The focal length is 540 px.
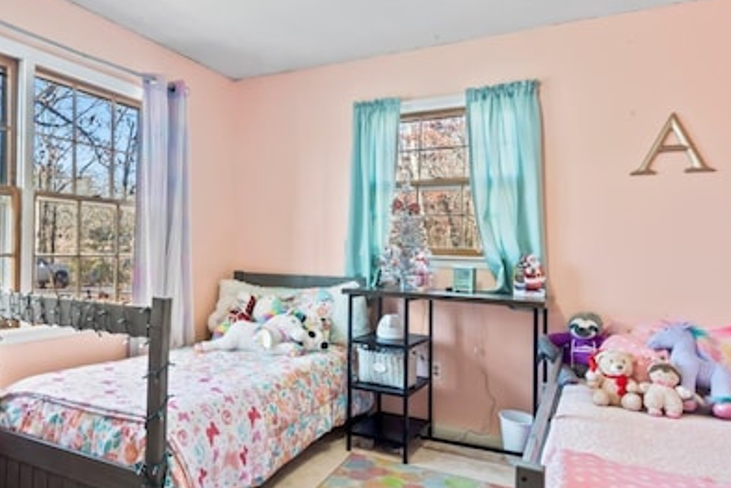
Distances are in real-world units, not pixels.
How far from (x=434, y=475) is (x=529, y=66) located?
8.00 feet

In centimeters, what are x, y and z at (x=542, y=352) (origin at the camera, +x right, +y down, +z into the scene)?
(92, 58, 312)

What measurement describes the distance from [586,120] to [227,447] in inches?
105

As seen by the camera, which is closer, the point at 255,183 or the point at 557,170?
the point at 557,170

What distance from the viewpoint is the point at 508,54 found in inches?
139

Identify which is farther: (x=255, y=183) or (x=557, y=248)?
(x=255, y=183)

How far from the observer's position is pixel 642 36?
10.7ft

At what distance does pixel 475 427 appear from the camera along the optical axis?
11.7 ft

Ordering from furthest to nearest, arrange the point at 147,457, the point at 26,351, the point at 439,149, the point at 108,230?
the point at 439,149
the point at 108,230
the point at 26,351
the point at 147,457

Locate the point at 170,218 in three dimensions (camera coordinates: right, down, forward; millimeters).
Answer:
(-1275, -163, 3383)

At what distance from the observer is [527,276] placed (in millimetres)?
3311

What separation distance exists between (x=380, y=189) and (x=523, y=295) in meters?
1.12

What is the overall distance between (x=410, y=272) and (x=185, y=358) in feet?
4.83

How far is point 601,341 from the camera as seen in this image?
3135mm

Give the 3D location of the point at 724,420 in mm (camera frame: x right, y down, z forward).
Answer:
(1440, 718, 2505)

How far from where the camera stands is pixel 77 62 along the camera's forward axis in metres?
2.89

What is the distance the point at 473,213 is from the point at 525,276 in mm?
544

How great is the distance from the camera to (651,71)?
326cm

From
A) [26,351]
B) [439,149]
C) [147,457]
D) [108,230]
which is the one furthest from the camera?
[439,149]

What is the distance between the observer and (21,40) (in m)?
2.57

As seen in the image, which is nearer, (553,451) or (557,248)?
(553,451)

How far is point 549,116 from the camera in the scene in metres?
3.45

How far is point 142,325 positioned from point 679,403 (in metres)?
2.23
